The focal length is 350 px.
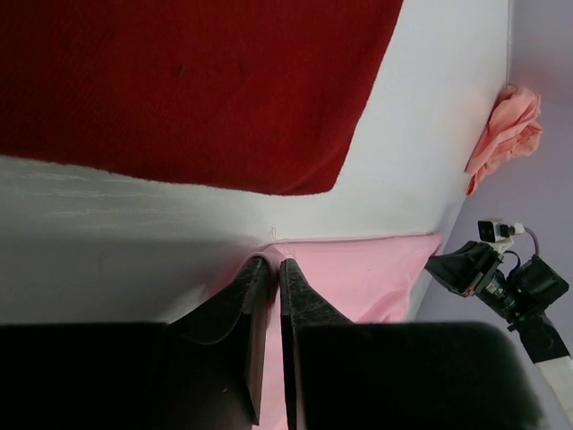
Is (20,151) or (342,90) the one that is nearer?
(20,151)

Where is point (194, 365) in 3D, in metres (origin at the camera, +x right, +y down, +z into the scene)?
(-0.015, 0.023, 0.054)

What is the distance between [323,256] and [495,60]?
45.2cm

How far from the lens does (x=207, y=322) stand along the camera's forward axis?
0.08 meters

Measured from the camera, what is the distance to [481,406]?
2.9 centimetres

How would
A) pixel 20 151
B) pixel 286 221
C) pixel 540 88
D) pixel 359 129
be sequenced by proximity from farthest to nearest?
pixel 540 88
pixel 359 129
pixel 286 221
pixel 20 151

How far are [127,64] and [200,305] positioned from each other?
58 mm

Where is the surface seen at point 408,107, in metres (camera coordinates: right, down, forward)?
(0.090, -0.084, 0.261)

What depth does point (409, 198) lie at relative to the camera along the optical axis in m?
0.37

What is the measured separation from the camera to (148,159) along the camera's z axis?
0.07 meters

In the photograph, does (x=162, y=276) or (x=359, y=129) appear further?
(x=359, y=129)

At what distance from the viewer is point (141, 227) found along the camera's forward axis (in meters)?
0.10

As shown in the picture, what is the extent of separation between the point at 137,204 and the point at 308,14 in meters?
0.07

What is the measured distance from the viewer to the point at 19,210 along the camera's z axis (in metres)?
0.08

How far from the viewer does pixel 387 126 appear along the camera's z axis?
0.24 meters

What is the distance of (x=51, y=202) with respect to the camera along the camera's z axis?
0.08 m

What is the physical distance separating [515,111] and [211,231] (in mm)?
714

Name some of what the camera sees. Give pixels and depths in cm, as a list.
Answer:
- red shirt [198,90]: 7.0 cm
- pink cloth [367,279]: 33.9 cm
